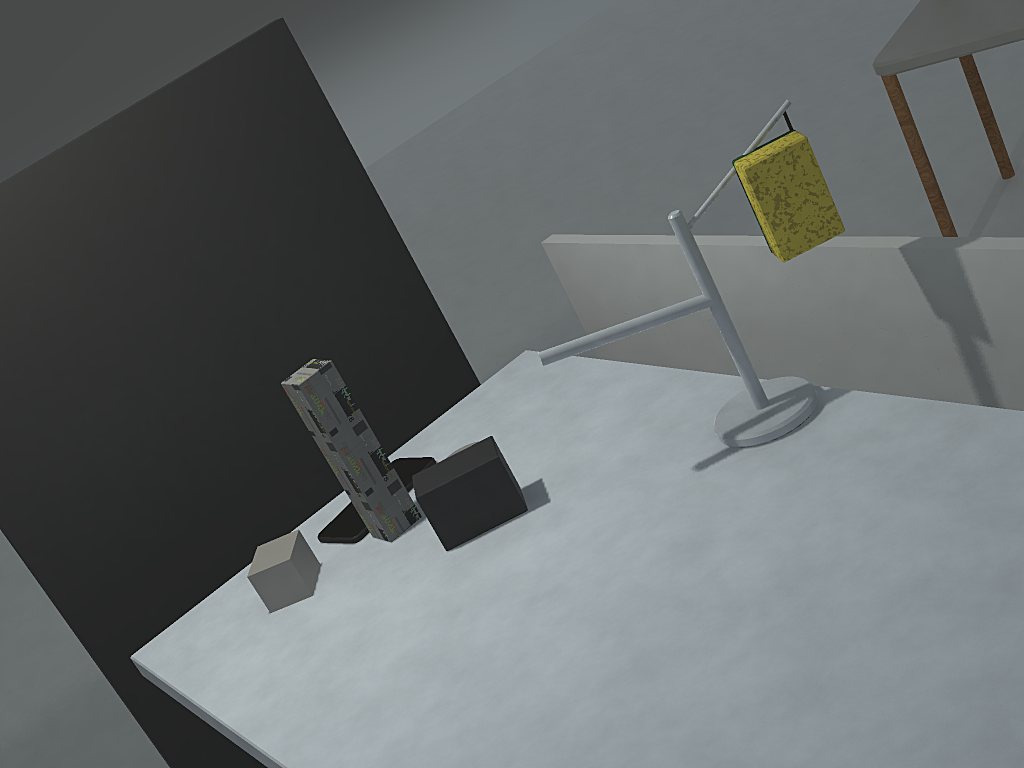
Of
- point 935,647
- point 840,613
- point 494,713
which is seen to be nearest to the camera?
point 935,647

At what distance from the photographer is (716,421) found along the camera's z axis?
148.8 cm

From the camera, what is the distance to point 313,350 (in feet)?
6.488

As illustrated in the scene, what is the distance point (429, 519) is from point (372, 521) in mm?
117

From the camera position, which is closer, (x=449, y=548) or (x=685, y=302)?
(x=685, y=302)

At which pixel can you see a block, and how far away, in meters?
[284,571], 1.584 meters

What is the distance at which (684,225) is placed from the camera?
4.566 feet

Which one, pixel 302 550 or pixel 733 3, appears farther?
pixel 733 3

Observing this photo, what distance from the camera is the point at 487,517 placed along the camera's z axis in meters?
1.534

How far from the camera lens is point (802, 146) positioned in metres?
1.353

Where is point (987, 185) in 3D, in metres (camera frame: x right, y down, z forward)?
(1.057, -0.441, 3.360)

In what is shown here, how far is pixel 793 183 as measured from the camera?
1.363 m

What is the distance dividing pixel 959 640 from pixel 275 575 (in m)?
0.767

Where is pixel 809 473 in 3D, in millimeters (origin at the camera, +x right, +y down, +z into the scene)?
(266, 80, 1352)

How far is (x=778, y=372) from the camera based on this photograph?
1.704 m

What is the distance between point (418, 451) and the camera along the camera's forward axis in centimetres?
180.0

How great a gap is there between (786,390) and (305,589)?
0.542 m

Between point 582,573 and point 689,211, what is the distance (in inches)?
111.30
